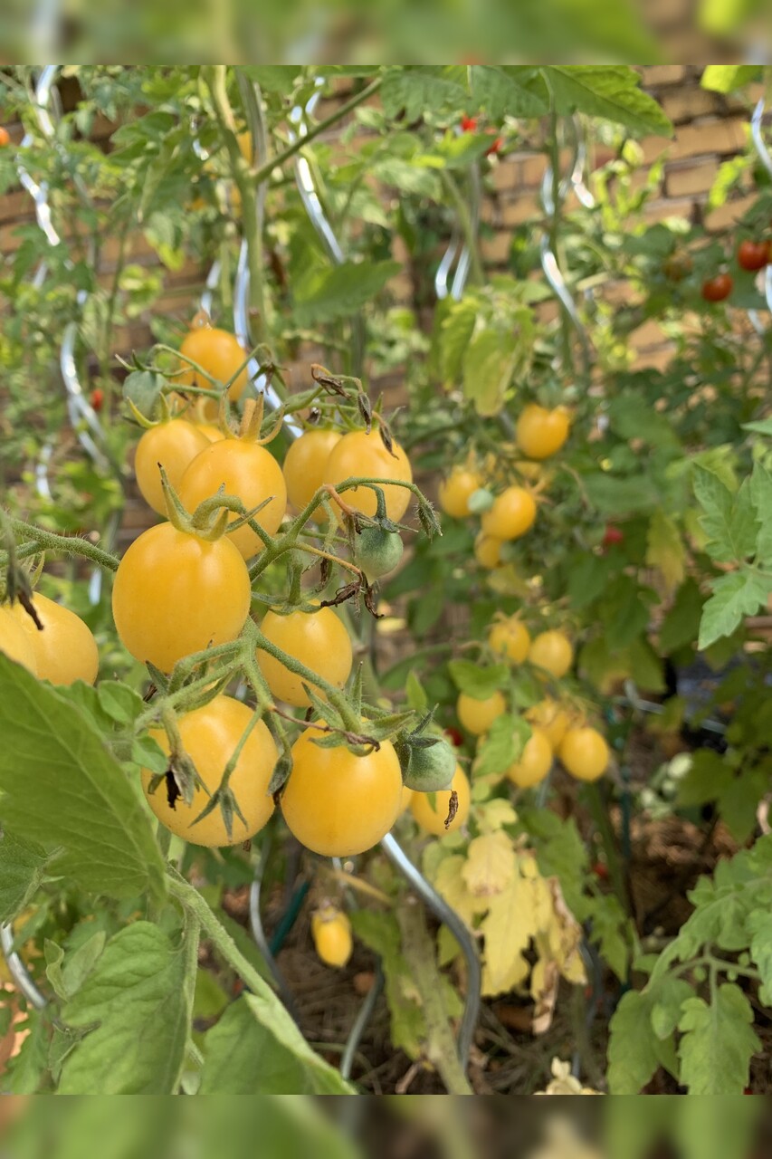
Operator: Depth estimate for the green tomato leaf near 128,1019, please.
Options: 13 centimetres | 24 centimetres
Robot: 24 centimetres
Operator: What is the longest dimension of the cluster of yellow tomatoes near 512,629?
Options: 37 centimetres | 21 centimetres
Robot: 21 centimetres
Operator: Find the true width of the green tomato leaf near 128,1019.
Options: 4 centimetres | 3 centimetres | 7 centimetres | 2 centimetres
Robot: 4 centimetres
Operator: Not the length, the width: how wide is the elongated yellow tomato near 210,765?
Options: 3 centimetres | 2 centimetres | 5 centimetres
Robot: 3 centimetres
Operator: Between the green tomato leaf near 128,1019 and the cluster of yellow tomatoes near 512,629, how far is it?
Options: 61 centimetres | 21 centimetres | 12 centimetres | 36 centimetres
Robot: 36 centimetres
